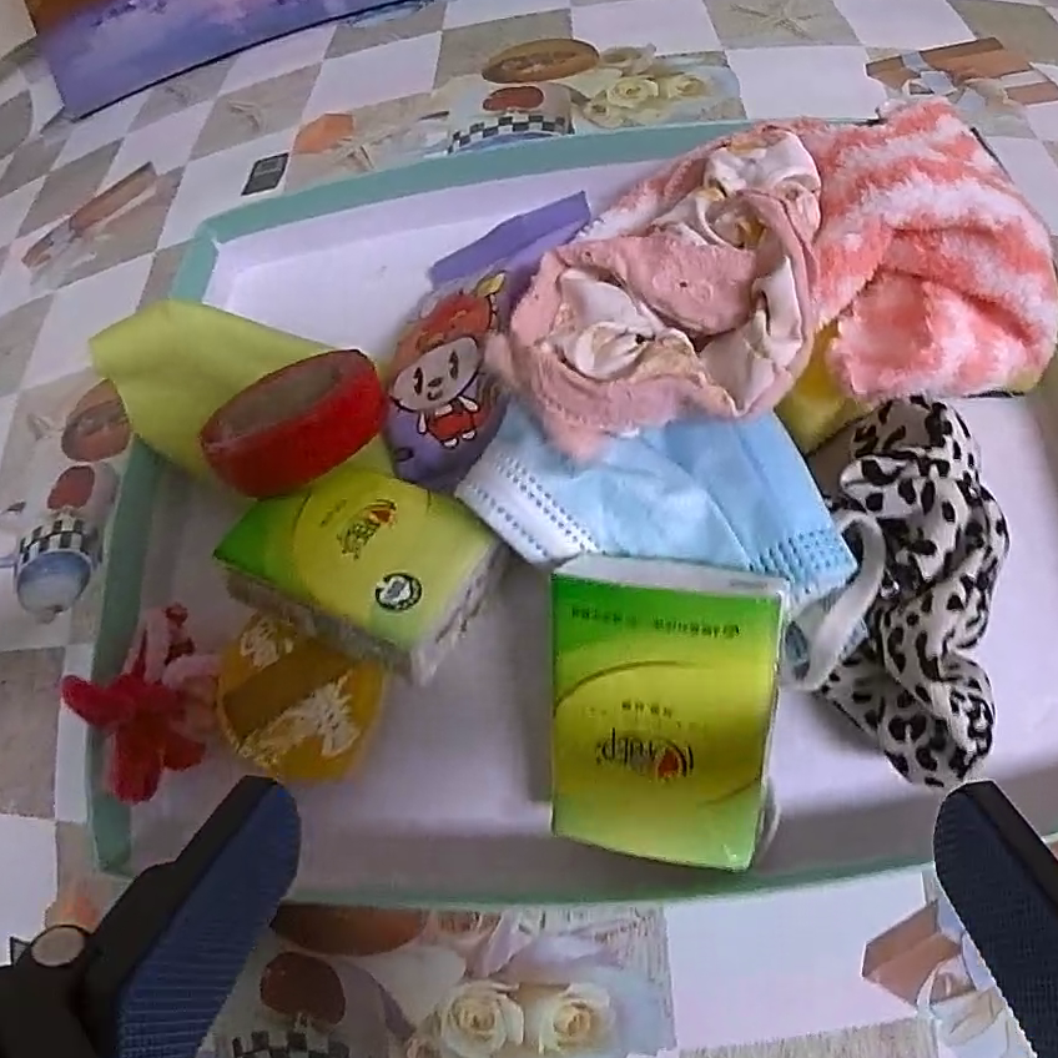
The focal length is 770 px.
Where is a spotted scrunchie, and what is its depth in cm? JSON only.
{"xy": [940, 729], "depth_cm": 15.2}
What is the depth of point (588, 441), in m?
0.163
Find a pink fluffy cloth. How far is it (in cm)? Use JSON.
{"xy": [932, 262], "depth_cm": 17.1}
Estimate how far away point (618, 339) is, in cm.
16.6
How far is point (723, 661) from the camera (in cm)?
14.5
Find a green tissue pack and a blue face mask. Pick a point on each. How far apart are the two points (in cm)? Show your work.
Green tissue pack: pixel (661, 650), depth: about 14.8 cm
Blue face mask: pixel (718, 493), depth: about 16.7 cm
Gap in the image plane: about 3.5 cm
Depth gap = 16.7 - 14.8 = 1.9 cm
Distance = sqrt(gap in the image plane^2 + depth gap^2) = sqrt(3.5^2 + 1.9^2) = 4.0 cm
